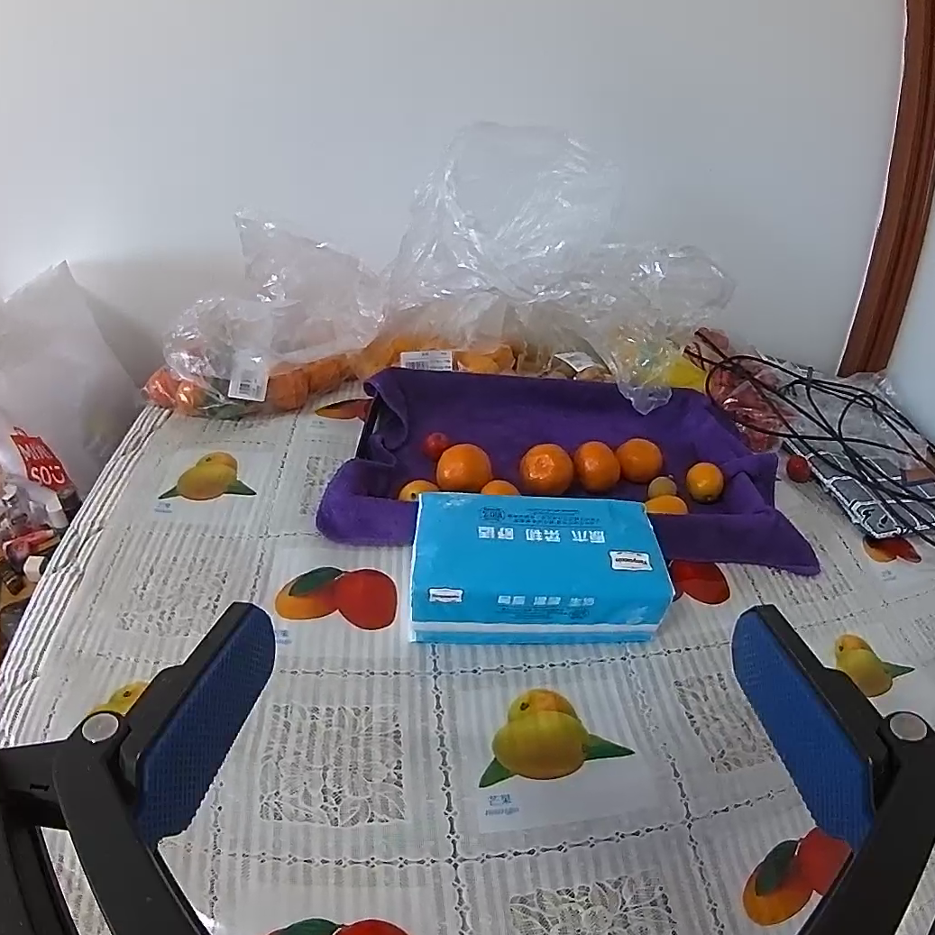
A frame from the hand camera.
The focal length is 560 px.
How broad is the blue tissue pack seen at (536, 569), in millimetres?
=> 94 millimetres
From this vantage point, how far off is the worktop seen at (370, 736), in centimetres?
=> 27.0 centimetres
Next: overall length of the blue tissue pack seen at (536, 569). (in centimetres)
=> 15.3 centimetres
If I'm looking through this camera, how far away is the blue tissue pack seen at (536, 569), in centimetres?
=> 31.3 centimetres
